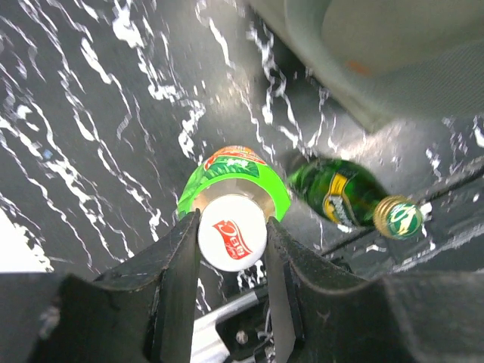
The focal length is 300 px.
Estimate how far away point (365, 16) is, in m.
0.209
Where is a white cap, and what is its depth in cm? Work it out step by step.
Location: (232, 230)
Endpoints: (232, 194), (232, 271)
Apparent span = 271 − 194 = 77 px
Actual span ≈ 3.2 cm
Distance = focal length × actual span / apparent span = 300 × 3.2 / 77 = 12.5 cm
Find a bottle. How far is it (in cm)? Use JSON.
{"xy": [236, 190], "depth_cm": 14.3}
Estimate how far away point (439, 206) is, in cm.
38.6
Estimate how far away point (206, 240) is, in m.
0.125
